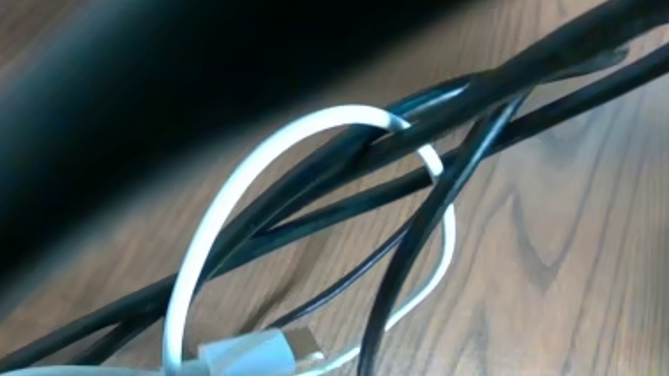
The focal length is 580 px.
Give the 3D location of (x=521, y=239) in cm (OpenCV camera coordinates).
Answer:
(11.4, 3.1, 35.0)

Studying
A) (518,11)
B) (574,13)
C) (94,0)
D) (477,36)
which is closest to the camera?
(94,0)

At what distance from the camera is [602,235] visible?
38.2cm

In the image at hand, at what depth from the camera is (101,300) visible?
0.24 meters

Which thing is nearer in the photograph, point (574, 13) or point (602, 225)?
point (602, 225)

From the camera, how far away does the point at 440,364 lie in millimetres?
294

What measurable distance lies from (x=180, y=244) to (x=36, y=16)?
5.16 inches

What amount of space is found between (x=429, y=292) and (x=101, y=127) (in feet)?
0.61

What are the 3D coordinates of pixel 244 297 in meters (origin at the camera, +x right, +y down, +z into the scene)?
(-0.042, 0.051, 0.265)

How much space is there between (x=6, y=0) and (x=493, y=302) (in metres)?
0.29

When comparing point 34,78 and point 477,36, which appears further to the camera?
point 477,36

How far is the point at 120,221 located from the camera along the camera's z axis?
0.25m

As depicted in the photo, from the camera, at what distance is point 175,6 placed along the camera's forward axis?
0.31m

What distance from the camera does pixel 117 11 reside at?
294mm

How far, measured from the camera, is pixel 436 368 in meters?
0.29

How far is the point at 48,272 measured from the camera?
0.23 m

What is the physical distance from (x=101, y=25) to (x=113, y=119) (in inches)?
2.07

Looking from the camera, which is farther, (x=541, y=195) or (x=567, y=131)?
(x=567, y=131)

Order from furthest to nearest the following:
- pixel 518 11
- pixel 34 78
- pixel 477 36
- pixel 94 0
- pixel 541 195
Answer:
pixel 518 11
pixel 477 36
pixel 541 195
pixel 94 0
pixel 34 78

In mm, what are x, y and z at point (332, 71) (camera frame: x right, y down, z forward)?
(-1, -67, 338)

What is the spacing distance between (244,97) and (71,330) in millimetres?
144

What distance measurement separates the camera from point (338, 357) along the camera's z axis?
270 millimetres

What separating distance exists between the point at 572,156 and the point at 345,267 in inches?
7.89
